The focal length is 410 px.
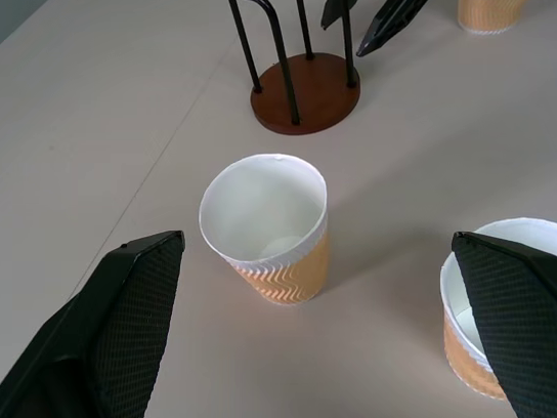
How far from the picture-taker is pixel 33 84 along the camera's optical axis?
0.511 metres

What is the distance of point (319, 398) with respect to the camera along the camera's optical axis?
0.242 metres

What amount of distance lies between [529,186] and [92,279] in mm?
303

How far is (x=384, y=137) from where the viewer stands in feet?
1.108

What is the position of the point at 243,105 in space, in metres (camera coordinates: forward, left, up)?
(0.399, 0.035, 0.103)

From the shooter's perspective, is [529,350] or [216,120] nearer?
[529,350]

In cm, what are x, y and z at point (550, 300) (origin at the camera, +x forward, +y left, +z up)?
(6.8, -4.6, -1.6)

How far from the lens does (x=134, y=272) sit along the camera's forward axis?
7.3 cm

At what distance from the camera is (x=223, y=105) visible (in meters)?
0.406

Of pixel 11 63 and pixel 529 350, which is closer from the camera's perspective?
pixel 529 350

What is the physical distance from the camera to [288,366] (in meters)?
0.256

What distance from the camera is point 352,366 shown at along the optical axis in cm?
24.8

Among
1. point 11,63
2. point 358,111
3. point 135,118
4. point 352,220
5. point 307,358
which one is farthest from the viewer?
point 11,63

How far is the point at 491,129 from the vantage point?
31.9cm

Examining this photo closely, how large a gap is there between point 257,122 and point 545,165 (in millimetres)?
237

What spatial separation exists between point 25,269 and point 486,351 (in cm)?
37.5

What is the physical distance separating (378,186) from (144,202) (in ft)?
0.664

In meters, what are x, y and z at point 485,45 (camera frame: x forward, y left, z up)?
(0.371, -0.191, 0.151)

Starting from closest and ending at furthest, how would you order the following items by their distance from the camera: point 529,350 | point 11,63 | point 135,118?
point 529,350 < point 135,118 < point 11,63

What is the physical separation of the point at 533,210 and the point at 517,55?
16.2cm

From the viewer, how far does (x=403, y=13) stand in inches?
12.87

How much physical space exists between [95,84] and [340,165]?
326mm

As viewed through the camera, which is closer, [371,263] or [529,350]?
[529,350]
